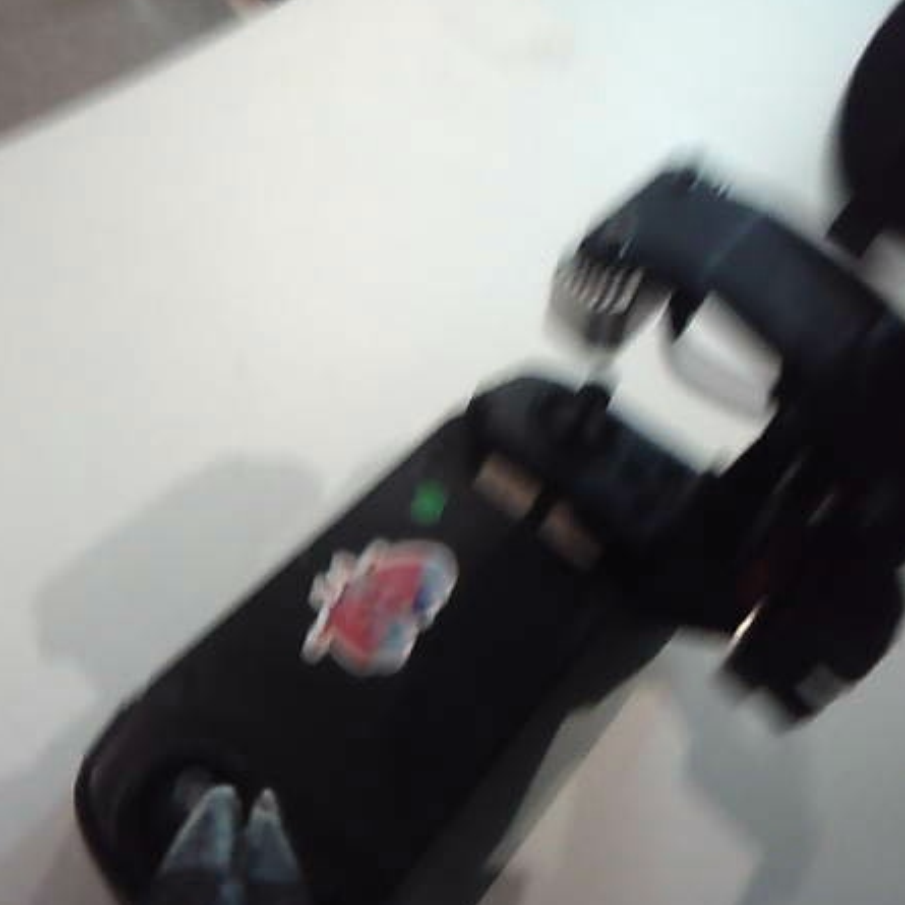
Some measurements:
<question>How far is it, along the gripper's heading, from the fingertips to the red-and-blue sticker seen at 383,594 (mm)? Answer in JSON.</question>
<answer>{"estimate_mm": 150}</answer>
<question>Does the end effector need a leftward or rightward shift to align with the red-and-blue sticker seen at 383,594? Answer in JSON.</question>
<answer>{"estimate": "right"}</answer>
